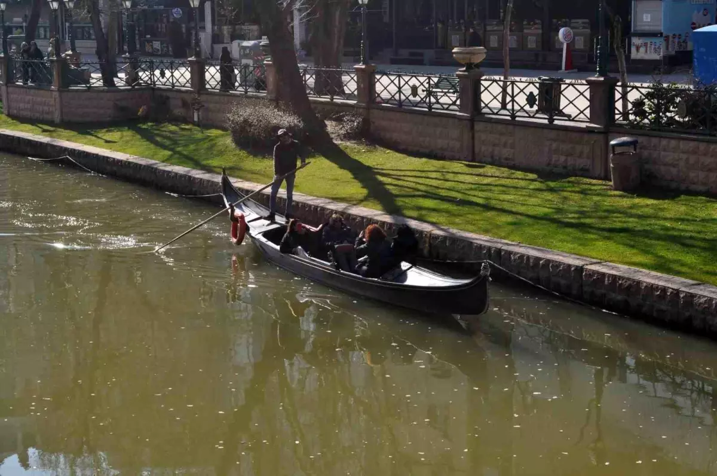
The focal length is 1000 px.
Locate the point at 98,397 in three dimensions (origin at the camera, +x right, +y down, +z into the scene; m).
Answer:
(-2.89, 1.78, 11.13)

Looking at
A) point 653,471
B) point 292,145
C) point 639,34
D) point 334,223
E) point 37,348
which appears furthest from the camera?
point 639,34

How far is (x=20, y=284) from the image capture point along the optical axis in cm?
1555

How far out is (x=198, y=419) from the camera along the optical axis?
10484 millimetres

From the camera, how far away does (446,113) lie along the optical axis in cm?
2130

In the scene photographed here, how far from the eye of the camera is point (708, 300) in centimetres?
1183

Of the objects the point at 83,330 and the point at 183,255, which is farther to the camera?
the point at 183,255

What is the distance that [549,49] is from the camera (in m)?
36.2

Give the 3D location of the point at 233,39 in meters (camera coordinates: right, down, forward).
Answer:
(-6.15, -9.78, 49.28)

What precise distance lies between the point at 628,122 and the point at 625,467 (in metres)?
9.98

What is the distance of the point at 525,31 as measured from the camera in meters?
36.8

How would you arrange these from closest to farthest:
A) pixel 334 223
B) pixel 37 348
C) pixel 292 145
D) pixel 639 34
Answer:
1. pixel 37 348
2. pixel 334 223
3. pixel 292 145
4. pixel 639 34

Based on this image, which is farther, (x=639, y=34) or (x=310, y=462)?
(x=639, y=34)

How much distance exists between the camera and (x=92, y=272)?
16234mm

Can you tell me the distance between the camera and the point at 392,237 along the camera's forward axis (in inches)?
629

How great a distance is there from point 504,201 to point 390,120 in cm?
636

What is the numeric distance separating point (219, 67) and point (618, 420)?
2025cm

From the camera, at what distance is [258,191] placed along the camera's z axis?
58.0 feet

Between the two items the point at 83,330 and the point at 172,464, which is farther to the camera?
the point at 83,330

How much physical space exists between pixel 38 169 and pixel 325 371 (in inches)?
632

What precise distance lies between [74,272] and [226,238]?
302 cm

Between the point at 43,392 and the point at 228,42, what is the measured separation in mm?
40102

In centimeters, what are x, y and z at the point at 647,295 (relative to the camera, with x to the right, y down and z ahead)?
(362, 72, 1250)
